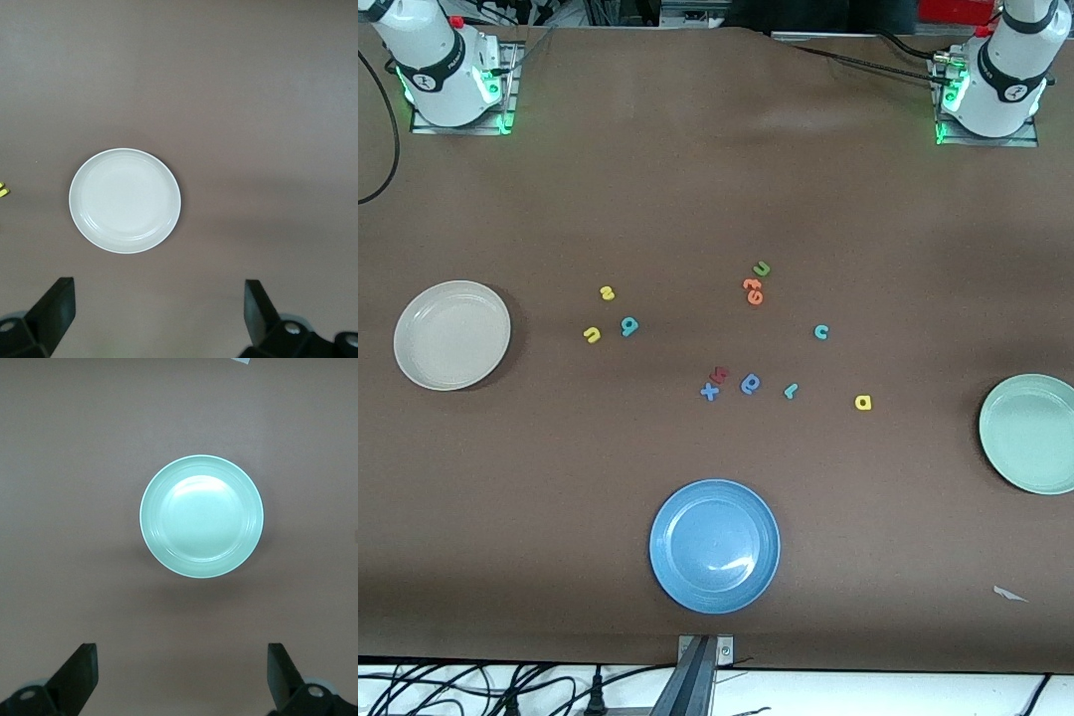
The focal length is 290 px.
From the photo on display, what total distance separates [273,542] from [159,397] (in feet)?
0.986

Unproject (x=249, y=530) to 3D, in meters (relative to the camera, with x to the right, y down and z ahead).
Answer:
(0.117, -0.010, 0.470)

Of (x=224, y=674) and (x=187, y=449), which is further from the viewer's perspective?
(x=224, y=674)

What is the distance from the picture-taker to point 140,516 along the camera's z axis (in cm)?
49.6

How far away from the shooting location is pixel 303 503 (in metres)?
0.469

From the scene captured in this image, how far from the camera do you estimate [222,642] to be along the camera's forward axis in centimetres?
51.5

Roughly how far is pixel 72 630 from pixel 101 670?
92 mm

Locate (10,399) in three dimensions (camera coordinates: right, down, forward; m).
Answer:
(-0.269, -0.220, 0.484)

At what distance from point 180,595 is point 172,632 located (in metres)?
0.072

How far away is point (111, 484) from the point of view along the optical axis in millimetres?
491

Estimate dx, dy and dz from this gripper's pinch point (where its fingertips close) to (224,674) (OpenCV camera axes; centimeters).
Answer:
(8.2, 19.0, 35.9)

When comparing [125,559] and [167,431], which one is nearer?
[167,431]

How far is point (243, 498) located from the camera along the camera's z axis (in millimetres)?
467

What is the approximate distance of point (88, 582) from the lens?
20.41 inches

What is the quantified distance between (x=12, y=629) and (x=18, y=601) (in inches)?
2.21

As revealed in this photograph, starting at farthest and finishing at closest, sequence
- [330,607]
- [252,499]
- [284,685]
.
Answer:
[330,607] > [252,499] > [284,685]

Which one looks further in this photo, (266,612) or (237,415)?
(266,612)

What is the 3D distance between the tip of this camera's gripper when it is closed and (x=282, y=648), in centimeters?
5.6

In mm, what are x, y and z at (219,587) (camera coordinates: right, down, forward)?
(72, 88, 501)

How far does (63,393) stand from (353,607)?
60.8 cm

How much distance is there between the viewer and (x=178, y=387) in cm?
46.0

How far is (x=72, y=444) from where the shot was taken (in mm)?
486

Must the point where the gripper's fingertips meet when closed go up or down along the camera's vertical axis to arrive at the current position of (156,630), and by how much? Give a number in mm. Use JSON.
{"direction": "down", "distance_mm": 104}

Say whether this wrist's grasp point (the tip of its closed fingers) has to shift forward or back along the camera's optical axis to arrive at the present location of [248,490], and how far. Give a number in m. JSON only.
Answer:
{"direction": "forward", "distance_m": 0.293}

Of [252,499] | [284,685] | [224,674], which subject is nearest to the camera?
[284,685]

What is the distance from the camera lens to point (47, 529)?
20.10 inches

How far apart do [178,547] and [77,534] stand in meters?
0.175
